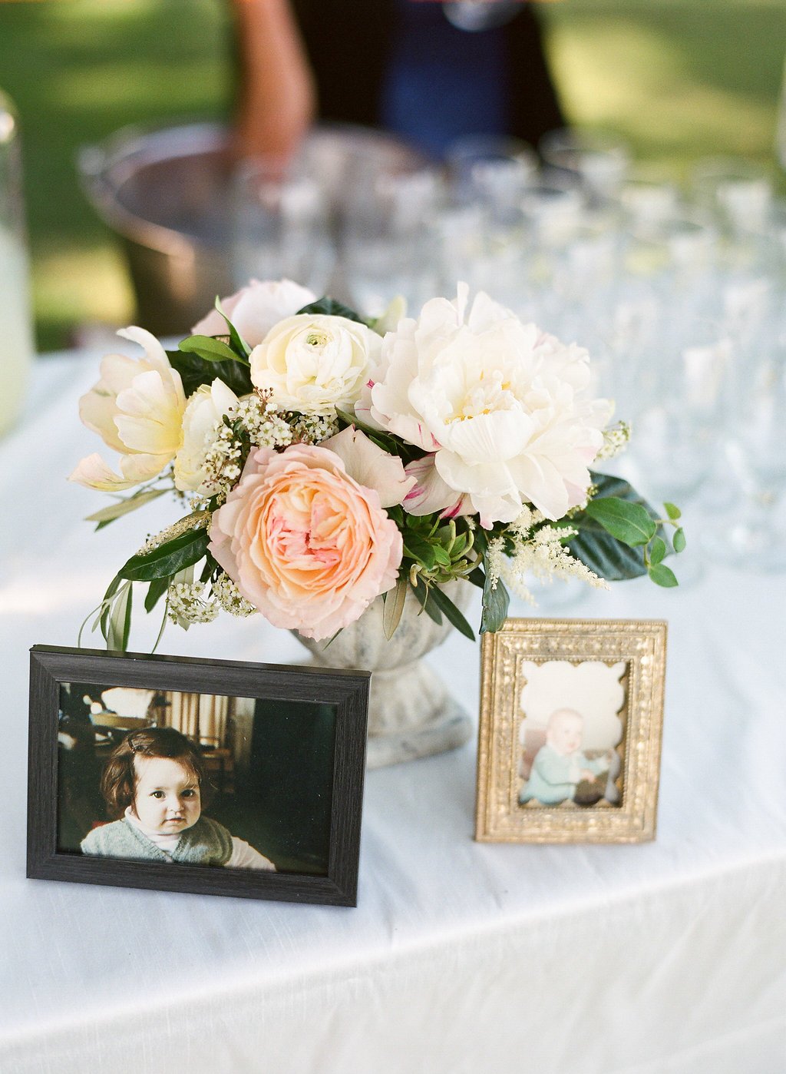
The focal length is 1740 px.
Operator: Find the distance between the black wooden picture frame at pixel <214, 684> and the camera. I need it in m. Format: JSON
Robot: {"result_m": 0.925}
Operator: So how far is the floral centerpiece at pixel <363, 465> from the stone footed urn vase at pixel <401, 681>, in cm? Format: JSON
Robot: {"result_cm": 21.1}
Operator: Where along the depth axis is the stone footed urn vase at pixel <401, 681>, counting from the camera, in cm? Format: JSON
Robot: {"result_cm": 106.0}
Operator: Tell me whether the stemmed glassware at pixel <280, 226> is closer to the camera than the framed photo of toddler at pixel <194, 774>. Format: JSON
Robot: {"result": false}
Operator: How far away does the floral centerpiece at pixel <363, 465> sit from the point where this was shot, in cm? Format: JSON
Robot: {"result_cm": 89.0}
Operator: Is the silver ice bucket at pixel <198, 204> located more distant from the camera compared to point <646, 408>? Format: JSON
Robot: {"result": true}
